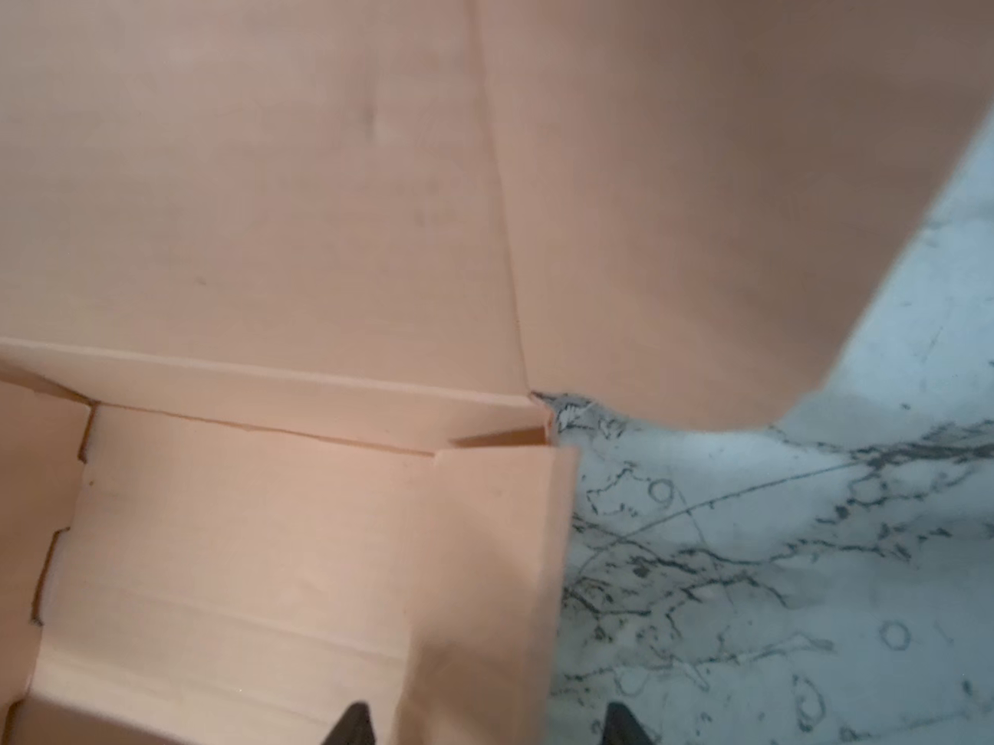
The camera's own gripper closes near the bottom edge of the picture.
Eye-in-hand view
[request] how far is the box @ 223,558 away from the gripper tips
Measure in cm.
[reply] About 9.3 centimeters
